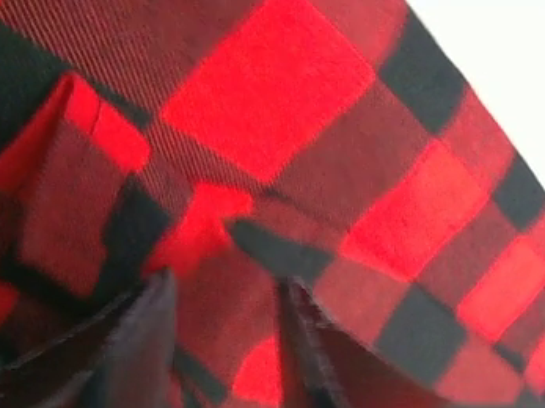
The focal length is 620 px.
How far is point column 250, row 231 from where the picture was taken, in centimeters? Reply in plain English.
Point column 250, row 231 is at a depth of 16.1 centimeters.

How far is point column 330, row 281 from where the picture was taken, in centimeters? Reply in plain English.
Point column 330, row 281 is at a depth of 18.5 centimeters.

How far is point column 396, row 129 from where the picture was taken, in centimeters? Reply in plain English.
Point column 396, row 129 is at a depth of 17.1 centimeters.

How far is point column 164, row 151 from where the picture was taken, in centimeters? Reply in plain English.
Point column 164, row 151 is at a depth of 13.4 centimeters.

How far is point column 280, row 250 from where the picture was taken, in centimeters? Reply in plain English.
Point column 280, row 250 is at a depth of 16.9 centimeters.

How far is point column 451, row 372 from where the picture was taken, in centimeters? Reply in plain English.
Point column 451, row 372 is at a depth of 24.4 centimeters.

